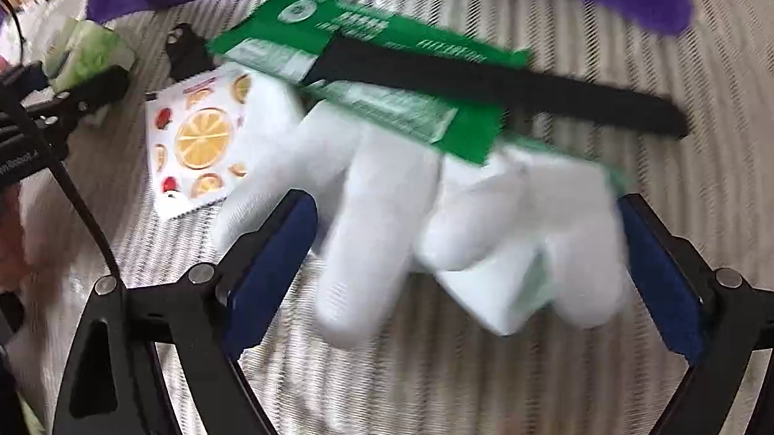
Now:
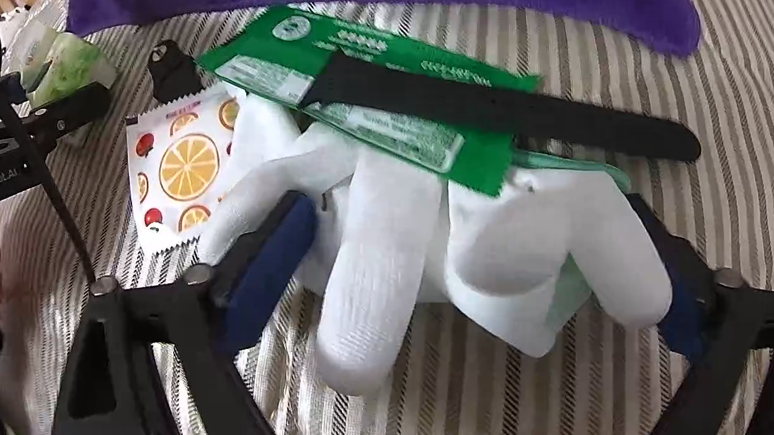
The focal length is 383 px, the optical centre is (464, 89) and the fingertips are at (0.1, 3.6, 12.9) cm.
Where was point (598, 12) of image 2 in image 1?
out of view
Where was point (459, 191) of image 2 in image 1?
[449, 161]
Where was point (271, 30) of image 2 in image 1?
[278, 13]
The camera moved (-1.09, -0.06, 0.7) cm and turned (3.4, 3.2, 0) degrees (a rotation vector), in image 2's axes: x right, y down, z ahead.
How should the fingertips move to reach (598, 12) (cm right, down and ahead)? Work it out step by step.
In image 1: out of view, so can't triangulate
Estimated depth ≈ 15.0 cm
Right of the camera ≈ 5.6 cm
Down from the camera ≈ -3.2 cm
From the fingertips = (right, down, depth) − fingertips = (5.6, -3.2, 15.0) − (0.1, 3.6, 12.9) = (5.5, -6.8, 2.1) cm
Between the fingers? no
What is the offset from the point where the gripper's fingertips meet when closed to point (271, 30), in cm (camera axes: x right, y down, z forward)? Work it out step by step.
In image 1: (278, 13)
Lens distortion: significant, but it mostly cancels in the depth
Without the rotation = (278, 13) rotated by (-3.4, -3.2, 0) degrees = (253, 35)
Shift in x = 253 − 271 = -18 px
Pixels from centre = 253 − 464 = -211 px
Depth = (focal length × move right − pixels from centre × move ahead) ÷ shift = (383 × (-1.09) − (-211) × 0.7) ÷ (-18) = (-417.47 − (-147.7)) ÷ (-18) = -269.77 ÷ (-18) = 15.0 cm
Right of the camera ≈ -8.4 cm
Down from the camera ≈ -2.6 cm
From the fingertips = (right, down, depth) − fingertips = (-8.4, -2.6, 15.0) − (0.1, 3.6, 12.9) = (-8.5, -6.2, 2.1) cm
Between the fingers? no
